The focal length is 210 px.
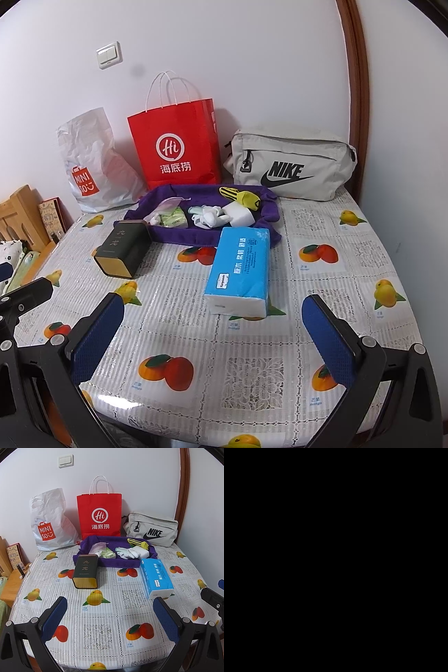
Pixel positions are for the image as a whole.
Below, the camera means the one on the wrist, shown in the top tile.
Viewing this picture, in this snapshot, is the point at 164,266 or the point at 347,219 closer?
the point at 164,266

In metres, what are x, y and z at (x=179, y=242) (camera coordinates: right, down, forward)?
(-0.097, 0.039, 0.454)

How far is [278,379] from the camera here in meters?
0.21

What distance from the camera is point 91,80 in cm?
51.7

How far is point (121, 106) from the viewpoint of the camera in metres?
0.59

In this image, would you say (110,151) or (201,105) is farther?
(110,151)

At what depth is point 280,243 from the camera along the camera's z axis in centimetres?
42.7

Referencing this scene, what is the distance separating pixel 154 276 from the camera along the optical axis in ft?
1.28

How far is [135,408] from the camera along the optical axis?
185 mm

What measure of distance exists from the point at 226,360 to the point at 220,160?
56.9 cm

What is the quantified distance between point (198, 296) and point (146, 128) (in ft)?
1.54

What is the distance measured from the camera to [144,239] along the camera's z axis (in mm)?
433

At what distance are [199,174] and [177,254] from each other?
0.27 m

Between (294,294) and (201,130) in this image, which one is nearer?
(294,294)

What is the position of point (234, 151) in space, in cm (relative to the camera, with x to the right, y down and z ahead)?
(3.1, -20.8, 59.1)

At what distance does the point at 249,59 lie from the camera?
50.4 cm

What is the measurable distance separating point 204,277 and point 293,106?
58.3cm
